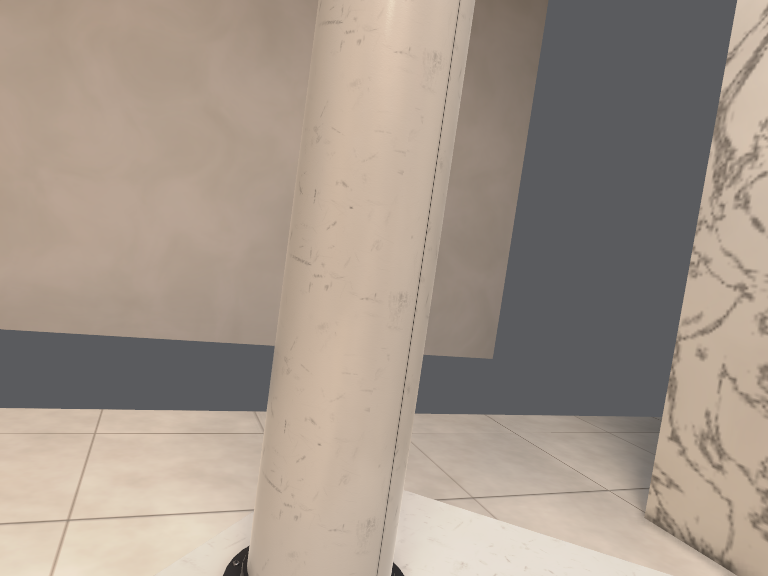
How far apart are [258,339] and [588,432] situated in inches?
65.28

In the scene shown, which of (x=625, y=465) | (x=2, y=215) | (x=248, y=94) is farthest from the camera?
(x=248, y=94)

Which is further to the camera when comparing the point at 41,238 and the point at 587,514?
the point at 41,238

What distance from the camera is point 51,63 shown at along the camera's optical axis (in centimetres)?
238.8

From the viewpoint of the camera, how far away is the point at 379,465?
1.328 ft

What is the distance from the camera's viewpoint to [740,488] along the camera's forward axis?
1191 millimetres

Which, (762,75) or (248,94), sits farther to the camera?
(248,94)

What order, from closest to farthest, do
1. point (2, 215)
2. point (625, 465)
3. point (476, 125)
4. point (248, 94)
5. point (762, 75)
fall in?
point (762, 75) → point (625, 465) → point (2, 215) → point (248, 94) → point (476, 125)

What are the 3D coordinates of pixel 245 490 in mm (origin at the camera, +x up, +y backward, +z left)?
(-463, -1253, 317)

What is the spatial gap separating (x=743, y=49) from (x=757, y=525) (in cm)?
106.9

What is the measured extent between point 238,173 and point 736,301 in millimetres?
2217

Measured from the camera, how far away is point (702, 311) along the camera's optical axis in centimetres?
131.5

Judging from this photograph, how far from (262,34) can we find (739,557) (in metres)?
2.740

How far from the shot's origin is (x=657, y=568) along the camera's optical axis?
1.162 meters

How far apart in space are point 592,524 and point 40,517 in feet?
3.929

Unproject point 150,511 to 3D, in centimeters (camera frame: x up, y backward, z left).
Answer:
(-45.2, -110.8, 47.2)

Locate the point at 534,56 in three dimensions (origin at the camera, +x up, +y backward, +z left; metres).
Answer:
(1.390, -3.289, -0.904)

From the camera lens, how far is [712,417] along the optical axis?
1265 mm

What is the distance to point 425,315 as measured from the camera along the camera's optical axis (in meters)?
0.422

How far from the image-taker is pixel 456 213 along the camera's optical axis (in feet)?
10.559

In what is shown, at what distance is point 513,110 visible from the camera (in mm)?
3279

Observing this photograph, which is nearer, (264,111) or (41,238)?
(41,238)
